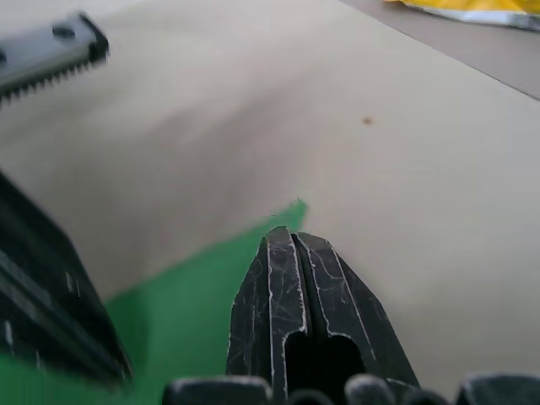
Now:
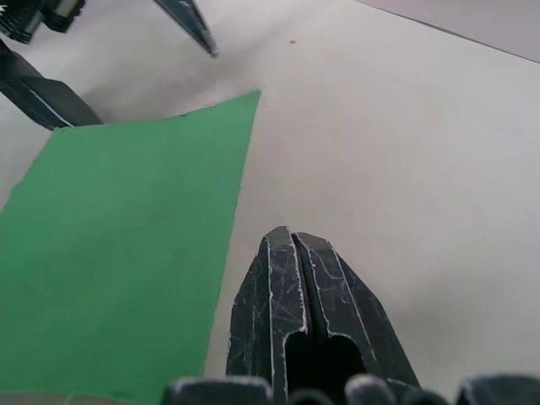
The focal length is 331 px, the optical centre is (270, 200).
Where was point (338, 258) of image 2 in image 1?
on the gripper
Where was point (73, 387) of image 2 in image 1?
out of view
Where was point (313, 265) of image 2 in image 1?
on the gripper
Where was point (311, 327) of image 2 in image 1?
on the gripper
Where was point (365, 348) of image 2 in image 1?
on the gripper
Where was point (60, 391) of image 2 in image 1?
out of view
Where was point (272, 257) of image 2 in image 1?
on the gripper
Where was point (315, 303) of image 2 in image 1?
on the gripper
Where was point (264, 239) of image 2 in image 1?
on the gripper
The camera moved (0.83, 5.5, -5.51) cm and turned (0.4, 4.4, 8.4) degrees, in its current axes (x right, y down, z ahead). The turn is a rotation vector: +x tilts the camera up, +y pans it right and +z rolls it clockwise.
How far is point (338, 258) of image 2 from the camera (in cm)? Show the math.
Match in image 1: it moves with the camera, so can't triangulate
Depth by eye ≈ 7.5 cm
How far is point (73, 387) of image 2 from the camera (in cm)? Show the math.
Match in image 1: out of view, so can't triangulate
Depth by eye ≈ 9.7 cm
